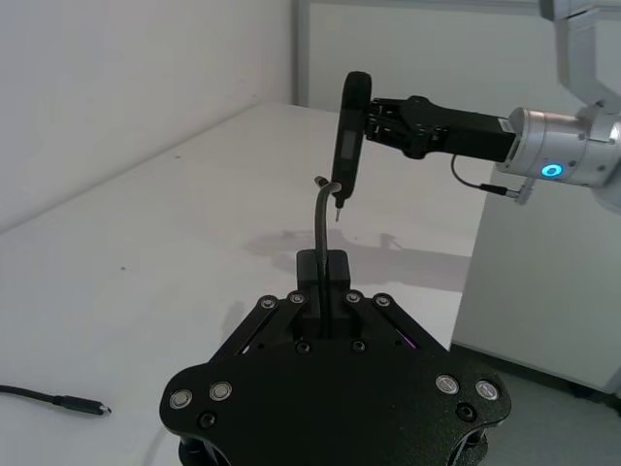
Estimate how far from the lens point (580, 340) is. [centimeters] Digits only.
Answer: 100.7
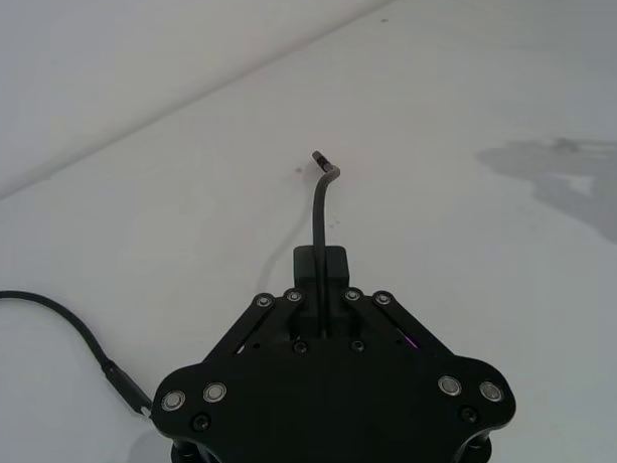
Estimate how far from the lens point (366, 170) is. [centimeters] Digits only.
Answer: 35.6
